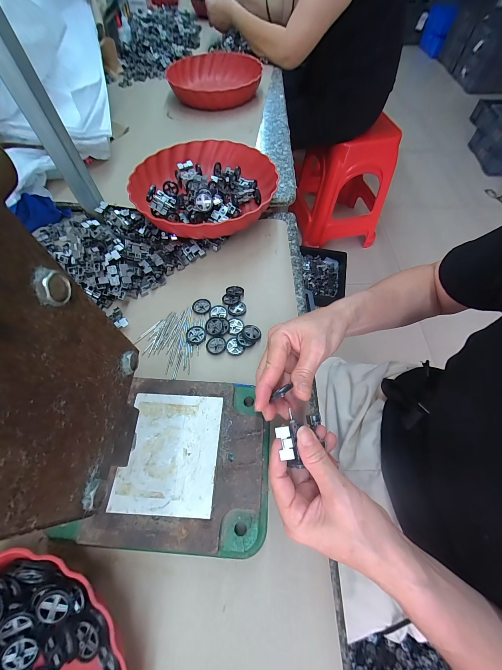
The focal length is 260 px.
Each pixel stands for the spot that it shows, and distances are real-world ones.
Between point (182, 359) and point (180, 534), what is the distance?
19.1cm

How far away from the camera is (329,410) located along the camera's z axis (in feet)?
1.58

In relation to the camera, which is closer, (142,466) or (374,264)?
(142,466)

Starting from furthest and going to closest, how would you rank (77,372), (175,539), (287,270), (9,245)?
(287,270)
(175,539)
(77,372)
(9,245)

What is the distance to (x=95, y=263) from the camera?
351mm

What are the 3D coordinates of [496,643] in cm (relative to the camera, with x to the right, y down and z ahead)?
(17.5, 22.0, 18.4)

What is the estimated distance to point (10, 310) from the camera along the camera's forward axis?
0.07 meters

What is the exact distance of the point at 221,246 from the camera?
0.45m

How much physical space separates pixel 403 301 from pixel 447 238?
5.544 feet

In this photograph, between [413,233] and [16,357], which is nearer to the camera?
[16,357]

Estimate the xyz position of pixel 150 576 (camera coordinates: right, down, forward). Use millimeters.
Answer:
(-96, 230, 247)

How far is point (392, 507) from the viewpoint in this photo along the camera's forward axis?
32.9 cm

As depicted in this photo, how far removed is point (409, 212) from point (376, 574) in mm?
1746

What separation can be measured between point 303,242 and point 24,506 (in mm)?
1422

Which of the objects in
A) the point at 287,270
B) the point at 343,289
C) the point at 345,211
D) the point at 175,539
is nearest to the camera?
the point at 175,539

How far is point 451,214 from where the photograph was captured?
5.148ft

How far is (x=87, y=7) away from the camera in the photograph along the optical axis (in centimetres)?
56.1

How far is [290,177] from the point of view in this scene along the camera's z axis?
0.51 metres

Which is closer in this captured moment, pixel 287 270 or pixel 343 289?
pixel 287 270

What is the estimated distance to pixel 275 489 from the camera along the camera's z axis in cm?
21.5

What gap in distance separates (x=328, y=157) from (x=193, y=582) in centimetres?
123.8

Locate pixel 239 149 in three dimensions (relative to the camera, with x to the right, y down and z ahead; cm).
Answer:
(-2.1, -34.9, 48.5)

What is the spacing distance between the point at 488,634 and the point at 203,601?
22.4 centimetres
